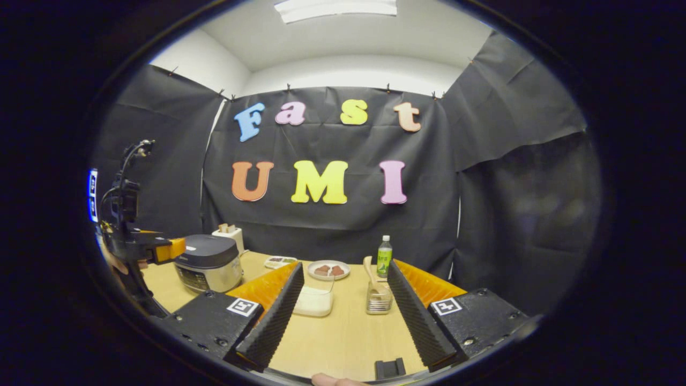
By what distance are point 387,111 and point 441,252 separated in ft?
3.680

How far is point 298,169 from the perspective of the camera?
1.035 m

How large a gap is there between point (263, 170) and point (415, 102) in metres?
1.203

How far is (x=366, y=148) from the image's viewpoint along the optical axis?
1.035 metres

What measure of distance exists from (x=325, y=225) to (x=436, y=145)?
0.922 meters

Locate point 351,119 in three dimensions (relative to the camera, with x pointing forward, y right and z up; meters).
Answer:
(1.026, 0.060, 0.578)

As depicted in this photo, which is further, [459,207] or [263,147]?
[263,147]

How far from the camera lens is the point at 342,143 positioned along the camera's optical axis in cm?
104.2

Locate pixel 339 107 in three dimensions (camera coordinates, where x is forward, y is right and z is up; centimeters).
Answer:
(102.6, -1.9, 69.0)

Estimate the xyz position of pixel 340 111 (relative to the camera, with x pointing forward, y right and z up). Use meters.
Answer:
(1.026, -0.011, 0.653)

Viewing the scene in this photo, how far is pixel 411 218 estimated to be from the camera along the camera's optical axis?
0.963 m

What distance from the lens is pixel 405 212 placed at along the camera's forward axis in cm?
97.1

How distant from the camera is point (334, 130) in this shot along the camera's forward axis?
1.035 meters

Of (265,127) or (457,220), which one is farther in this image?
(265,127)

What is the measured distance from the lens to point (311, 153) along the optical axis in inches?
41.10

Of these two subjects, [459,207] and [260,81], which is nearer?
[459,207]

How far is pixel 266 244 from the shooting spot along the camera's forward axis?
3.194 feet

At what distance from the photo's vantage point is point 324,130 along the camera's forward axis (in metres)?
1.035

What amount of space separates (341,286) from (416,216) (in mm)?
639

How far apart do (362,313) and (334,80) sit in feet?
5.179

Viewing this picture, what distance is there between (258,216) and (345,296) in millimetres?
764
